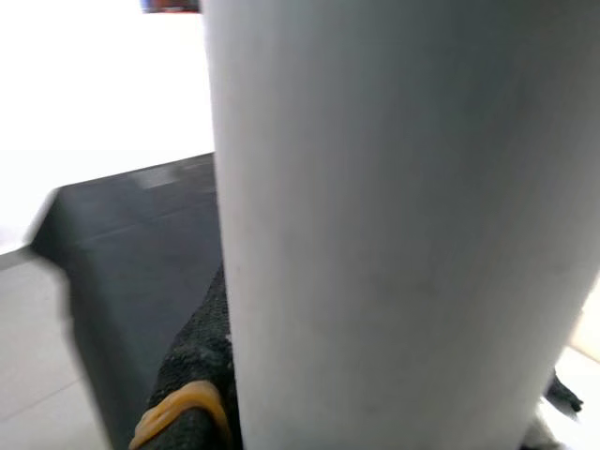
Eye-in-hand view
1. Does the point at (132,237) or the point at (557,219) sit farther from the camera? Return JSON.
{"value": "point at (132,237)"}
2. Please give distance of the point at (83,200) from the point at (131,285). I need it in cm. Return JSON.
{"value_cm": 18.2}
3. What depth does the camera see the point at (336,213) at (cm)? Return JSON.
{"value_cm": 4.6}
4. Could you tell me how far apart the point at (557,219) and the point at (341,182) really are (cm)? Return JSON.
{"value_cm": 2.7}
